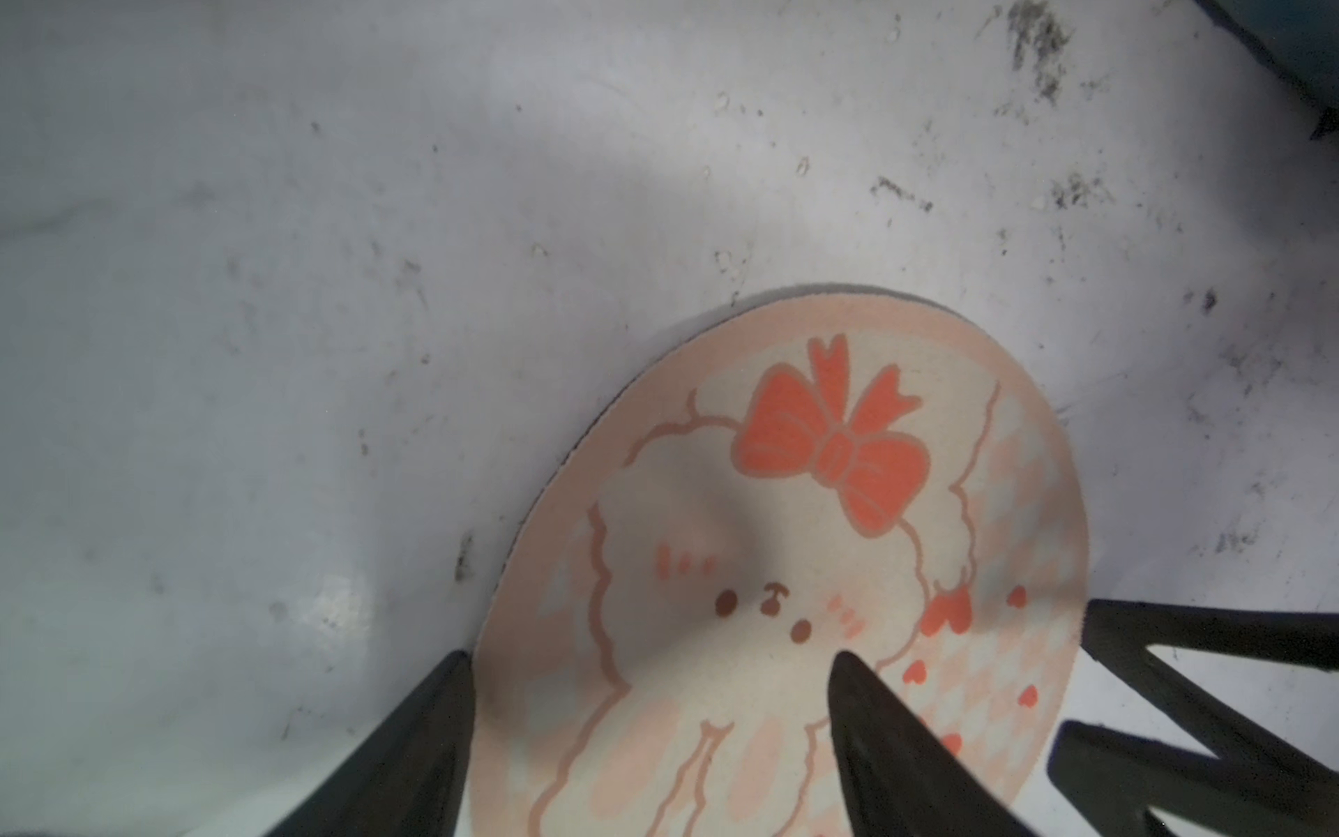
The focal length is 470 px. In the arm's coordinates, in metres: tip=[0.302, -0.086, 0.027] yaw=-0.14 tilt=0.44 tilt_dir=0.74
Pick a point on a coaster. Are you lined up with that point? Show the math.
Coaster: at (820, 492)
Where the gripper would land: (654, 660)
Error right in the picture ≈ 0.039 m
Error up in the picture ≈ 0.031 m
Picture right, in the arm's axes = (cos(yaw), sin(yaw)) = (cos(-0.14), sin(-0.14)) = (0.990, -0.140)
Picture up, in the arm's axes = (-sin(yaw), cos(yaw)) = (0.140, 0.990)
Move = error right × picture right + error up × picture up = 0.039 × (0.990, -0.140) + 0.031 × (0.140, 0.990) = (0.043, 0.025) m
New position = tip + move = (0.302, -0.086) + (0.043, 0.025) = (0.345, -0.061) m
Distance to move = √(0.043² + 0.025²) = 0.050 m
Lined up (within 0.02 m)? 0.050 ≥ 0.02, so no
